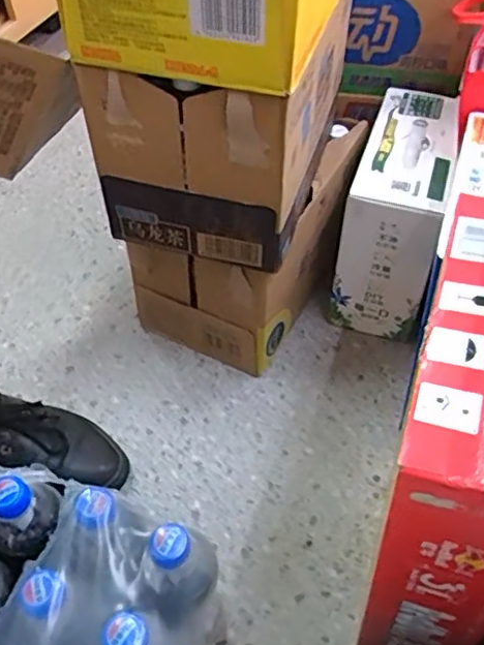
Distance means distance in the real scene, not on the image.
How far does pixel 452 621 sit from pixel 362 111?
69.4cm

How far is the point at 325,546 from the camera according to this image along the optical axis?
0.710 meters

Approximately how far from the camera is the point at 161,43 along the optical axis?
0.509m

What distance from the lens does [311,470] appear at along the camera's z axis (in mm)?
765

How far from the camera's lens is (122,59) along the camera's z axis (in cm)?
53.3

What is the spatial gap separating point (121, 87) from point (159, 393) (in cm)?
41.9

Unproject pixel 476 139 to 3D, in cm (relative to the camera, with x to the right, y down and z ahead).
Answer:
(27.2, -21.3, 69.6)

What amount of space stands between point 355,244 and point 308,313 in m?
0.175

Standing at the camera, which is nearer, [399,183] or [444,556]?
[444,556]

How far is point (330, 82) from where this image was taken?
715mm

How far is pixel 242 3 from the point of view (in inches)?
18.26

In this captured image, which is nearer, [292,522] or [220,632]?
[220,632]

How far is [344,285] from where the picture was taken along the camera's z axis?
84.9cm

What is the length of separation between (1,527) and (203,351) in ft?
1.300

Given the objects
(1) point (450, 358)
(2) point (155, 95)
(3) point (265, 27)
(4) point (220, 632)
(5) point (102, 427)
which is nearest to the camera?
(1) point (450, 358)

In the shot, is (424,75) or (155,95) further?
(424,75)

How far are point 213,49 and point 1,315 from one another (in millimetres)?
581

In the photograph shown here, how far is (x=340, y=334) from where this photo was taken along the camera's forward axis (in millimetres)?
906

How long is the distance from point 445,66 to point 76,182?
65.3 cm

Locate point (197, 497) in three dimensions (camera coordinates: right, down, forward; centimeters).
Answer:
(-5.4, 21.1, 74.8)

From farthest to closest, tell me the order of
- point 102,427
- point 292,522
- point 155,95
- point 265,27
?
point 102,427
point 292,522
point 155,95
point 265,27

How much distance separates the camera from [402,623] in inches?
20.64

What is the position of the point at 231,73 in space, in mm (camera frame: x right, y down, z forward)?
(-9, -209, 510)
